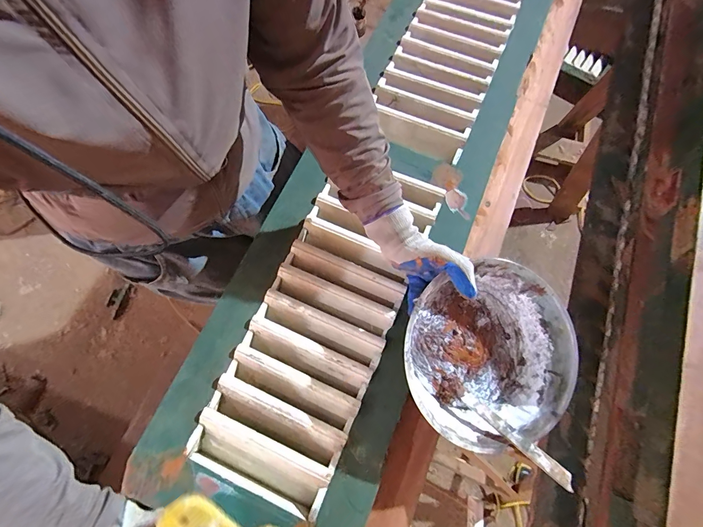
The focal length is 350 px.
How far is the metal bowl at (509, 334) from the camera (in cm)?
42.7
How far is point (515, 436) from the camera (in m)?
0.386
